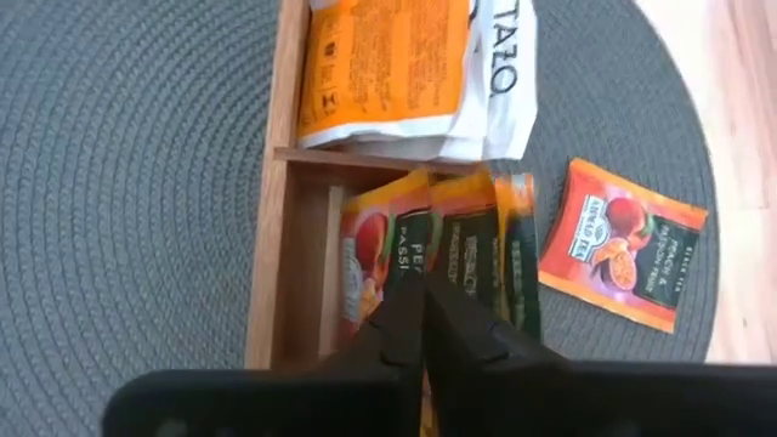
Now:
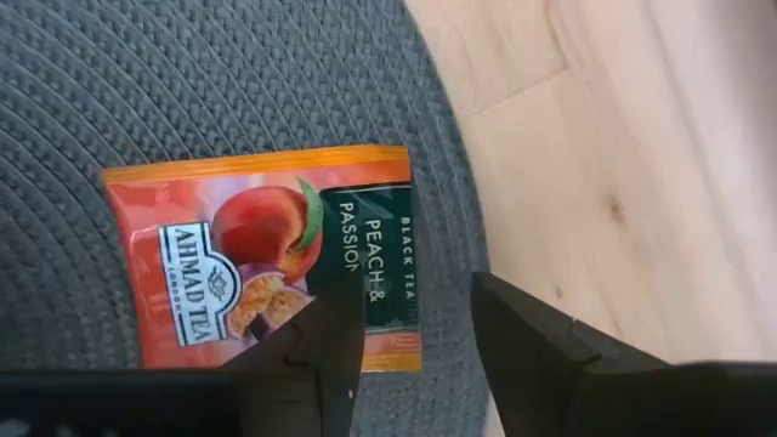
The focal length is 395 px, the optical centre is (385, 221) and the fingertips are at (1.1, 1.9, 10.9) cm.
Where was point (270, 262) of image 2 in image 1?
[625, 234]
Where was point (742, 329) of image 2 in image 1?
out of view
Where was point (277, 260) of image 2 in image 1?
[628, 235]
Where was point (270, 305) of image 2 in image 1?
[615, 256]
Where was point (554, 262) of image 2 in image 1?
[745, 304]
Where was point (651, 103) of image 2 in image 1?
out of view
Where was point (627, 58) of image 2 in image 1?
out of view
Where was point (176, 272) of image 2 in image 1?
[585, 217]
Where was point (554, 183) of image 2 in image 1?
[755, 264]
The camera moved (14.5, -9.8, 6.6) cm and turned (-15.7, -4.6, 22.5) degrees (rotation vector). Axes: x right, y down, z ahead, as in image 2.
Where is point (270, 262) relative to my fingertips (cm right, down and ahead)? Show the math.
In image 1: (625, 234)
Lens distortion: small
Without the rotation = (625, 234) rotated by (15.7, 4.6, -22.5) degrees = (650, 11)
Disparity in x = 650 − 270 = 380 px
Pixels from centre = 650 − 385 = 265 px
Depth = (focal length × move right − pixels from centre × move ahead) / disparity = (395 × 14.5 − 265 × 6.6) / 380 = (5727.5 − 1749) / 380 = 3978.5 / 380 = 10.5 cm
Right of the camera = (x − centre x) × depth / focal length = (270 − 385) × 10.5 / 395 = -3.1 cm
Down from the camera = (y − centre y) × depth / focal length = (262 − 221) × 10.5 / 395 = 1.1 cm
From the fingertips = (right, down, depth) − fingertips = (-3.1, 1.1, 10.5) − (1.1, 1.9, 10.9) = (-4.2, -0.8, -0.4) cm
Would closing now pinch that exact spot? maybe
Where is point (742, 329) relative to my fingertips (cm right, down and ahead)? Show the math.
In image 1: out of view, so can't triangulate
Depth by eye ≈ 12.3 cm
Right of the camera ≈ 11.3 cm
Down from the camera ≈ 3.4 cm
From the fingertips = (right, down, depth) − fingertips = (11.3, 3.4, 12.3) − (1.1, 1.9, 10.9) = (10.2, 1.5, 1.4) cm
Would closing now pinch that exact spot? no
